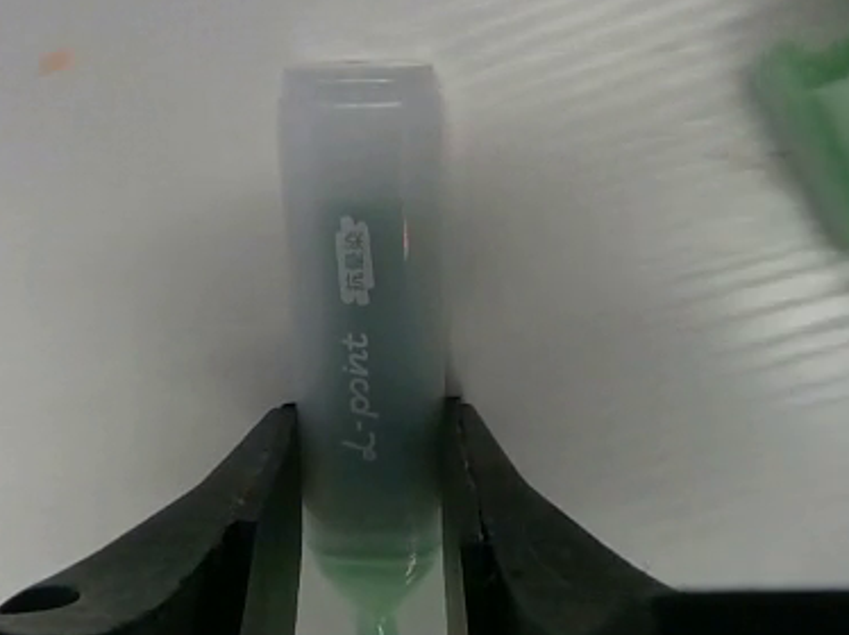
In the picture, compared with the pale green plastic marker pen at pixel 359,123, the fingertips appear lower.
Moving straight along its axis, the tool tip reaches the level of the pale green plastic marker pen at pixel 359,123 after 0.025 m.
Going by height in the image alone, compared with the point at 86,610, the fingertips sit higher.
